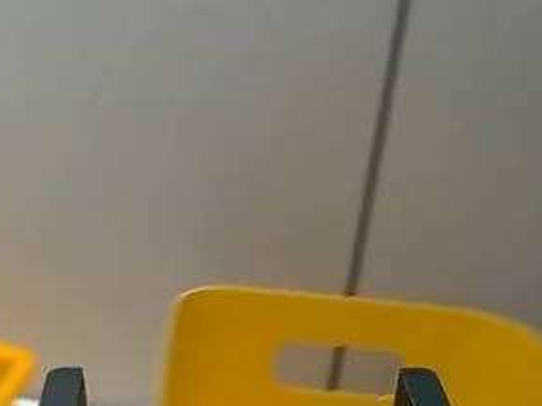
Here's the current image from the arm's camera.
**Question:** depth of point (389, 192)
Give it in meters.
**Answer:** About 0.442 meters

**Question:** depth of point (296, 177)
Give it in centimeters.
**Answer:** About 44.0 centimeters

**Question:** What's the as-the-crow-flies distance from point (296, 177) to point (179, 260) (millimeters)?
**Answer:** About 88 millimeters

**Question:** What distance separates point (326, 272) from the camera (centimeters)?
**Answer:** About 45.6 centimeters

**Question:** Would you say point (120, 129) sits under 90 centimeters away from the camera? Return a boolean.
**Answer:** True

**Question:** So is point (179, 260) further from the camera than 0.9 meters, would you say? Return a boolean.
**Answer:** False

